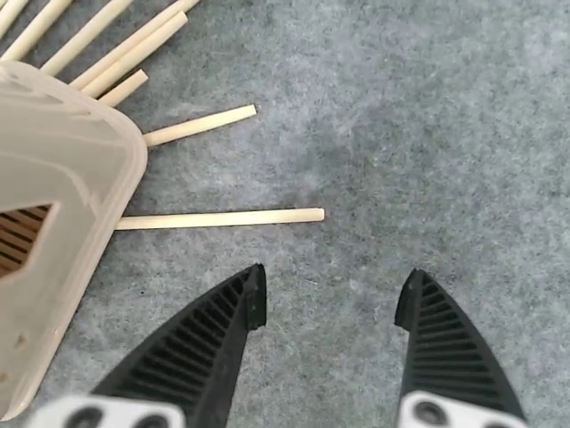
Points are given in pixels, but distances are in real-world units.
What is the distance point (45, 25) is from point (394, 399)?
0.21 m

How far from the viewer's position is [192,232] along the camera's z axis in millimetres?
172

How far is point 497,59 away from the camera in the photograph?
16.5 cm

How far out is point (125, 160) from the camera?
16.3 cm

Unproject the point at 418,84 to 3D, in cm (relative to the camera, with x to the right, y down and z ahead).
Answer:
(5.6, -5.2, 16.7)

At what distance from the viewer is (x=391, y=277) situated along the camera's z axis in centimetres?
16.9

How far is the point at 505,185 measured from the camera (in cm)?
16.6

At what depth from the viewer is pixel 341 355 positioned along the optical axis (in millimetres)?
170

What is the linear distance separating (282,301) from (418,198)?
71 millimetres

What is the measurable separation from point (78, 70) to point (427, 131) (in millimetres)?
148

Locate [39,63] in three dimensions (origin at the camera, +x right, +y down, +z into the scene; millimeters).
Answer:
(-103, -63, 174)

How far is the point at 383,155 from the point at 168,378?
0.394ft

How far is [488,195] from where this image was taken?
0.545 feet

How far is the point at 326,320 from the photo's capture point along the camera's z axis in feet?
0.56

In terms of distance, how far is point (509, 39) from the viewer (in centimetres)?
16.5

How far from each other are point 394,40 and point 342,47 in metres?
0.02

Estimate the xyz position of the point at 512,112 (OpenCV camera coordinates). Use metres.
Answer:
(0.094, -0.040, 0.165)

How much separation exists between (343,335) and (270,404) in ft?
0.14
